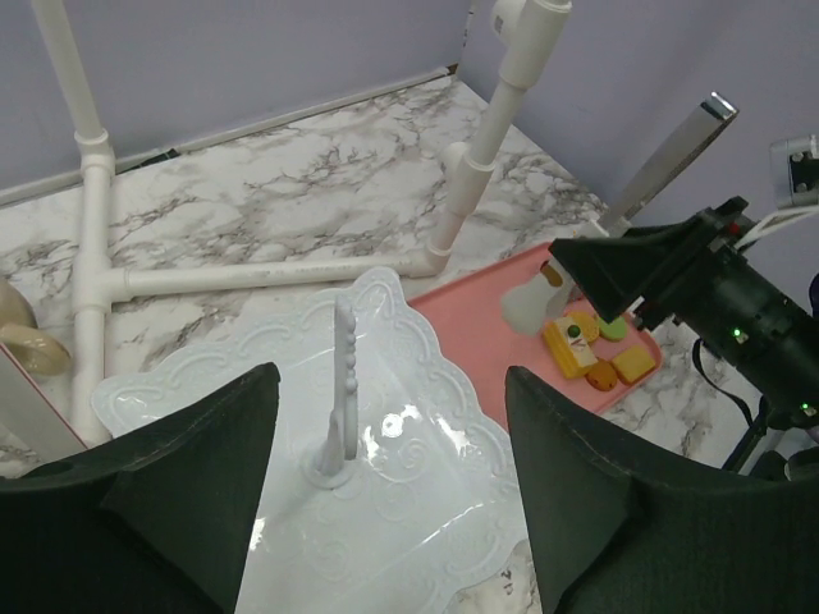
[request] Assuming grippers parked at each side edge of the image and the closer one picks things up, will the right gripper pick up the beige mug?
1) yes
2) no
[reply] 2) no
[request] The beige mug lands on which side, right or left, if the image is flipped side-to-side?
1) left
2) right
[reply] 2) right
